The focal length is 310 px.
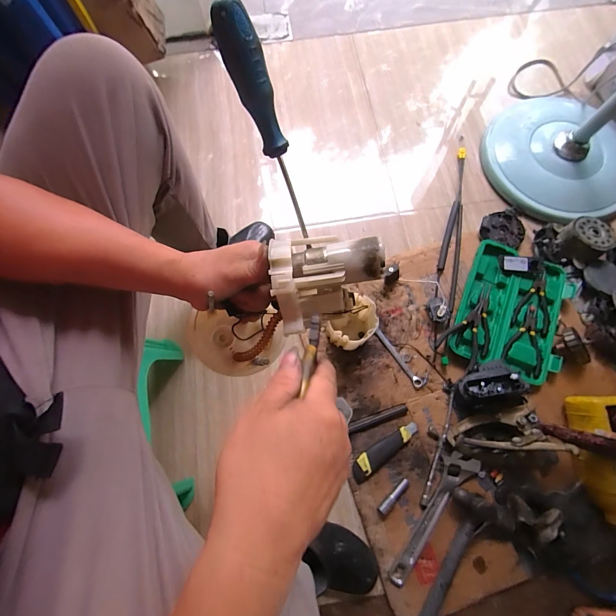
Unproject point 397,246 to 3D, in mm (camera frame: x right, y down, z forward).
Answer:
(227, -156, 795)

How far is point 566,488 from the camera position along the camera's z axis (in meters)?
0.618

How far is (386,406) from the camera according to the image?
2.257 ft

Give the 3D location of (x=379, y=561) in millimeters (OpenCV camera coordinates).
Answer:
(137, 488, 603)

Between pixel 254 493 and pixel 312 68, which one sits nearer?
pixel 254 493

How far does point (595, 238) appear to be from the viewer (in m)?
0.742

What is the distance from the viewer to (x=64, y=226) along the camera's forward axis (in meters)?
0.298

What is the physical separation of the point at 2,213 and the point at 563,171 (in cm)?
113.4

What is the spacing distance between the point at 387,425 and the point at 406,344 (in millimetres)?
183

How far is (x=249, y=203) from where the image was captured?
86.5 cm

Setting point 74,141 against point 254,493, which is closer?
point 254,493

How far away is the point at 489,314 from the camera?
0.728 m

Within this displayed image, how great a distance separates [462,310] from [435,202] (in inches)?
12.34

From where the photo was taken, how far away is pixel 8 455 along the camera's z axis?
25.4cm

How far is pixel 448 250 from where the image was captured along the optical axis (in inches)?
30.97

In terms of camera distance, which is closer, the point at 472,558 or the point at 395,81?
the point at 472,558

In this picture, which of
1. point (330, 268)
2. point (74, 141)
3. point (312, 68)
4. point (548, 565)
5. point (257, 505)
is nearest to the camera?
point (257, 505)

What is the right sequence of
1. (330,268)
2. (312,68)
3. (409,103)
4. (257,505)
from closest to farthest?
1. (257,505)
2. (330,268)
3. (409,103)
4. (312,68)

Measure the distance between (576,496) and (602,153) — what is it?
0.833 meters

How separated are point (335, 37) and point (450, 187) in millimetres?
633

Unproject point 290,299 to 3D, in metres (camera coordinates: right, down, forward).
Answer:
(-0.017, -0.008, 0.292)

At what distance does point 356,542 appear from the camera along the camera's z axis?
595 mm

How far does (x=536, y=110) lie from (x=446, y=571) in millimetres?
1188
